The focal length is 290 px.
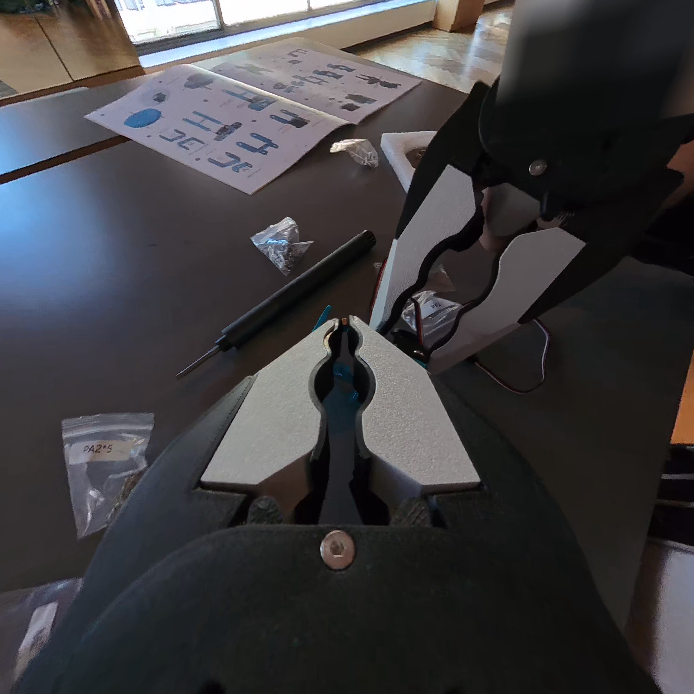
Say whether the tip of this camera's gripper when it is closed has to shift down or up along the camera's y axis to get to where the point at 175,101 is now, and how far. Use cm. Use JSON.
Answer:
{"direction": "up", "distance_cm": 31.7}

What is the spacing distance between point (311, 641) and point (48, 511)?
190 millimetres

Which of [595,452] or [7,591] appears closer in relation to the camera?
[7,591]

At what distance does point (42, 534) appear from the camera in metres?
0.145

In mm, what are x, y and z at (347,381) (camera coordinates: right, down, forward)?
(0, 23, 196)

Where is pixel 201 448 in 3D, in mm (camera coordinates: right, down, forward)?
(-36, 25, 72)

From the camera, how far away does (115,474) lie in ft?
0.501

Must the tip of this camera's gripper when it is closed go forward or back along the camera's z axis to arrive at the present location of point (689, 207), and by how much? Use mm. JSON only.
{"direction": "forward", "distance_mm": 28}

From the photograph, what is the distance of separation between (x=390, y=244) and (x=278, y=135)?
0.223 metres

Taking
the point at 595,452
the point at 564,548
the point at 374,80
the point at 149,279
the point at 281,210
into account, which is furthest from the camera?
the point at 374,80

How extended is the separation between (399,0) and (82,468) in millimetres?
6278

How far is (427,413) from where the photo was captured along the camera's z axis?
0.268 ft

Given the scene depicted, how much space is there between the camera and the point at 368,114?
1.350ft

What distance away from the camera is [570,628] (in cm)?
4.2

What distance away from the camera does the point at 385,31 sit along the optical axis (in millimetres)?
3962

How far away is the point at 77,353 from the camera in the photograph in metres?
0.198

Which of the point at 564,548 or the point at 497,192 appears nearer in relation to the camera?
the point at 564,548

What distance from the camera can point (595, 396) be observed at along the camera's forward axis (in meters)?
0.199

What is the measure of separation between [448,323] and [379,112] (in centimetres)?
39.4

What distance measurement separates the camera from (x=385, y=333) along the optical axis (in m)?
0.169

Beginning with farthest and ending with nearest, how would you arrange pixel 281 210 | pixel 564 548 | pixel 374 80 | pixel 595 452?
pixel 374 80 → pixel 281 210 → pixel 595 452 → pixel 564 548

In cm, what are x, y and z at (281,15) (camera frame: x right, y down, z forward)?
(-71.4, -363.4, 318.7)

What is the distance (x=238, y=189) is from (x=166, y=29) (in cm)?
385.7

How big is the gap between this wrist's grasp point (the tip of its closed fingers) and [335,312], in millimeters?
76

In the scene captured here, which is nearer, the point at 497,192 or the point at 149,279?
the point at 497,192

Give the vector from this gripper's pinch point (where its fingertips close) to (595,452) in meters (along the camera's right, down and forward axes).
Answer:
(0.153, 0.079, 0.026)

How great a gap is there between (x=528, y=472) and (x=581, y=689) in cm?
3.5
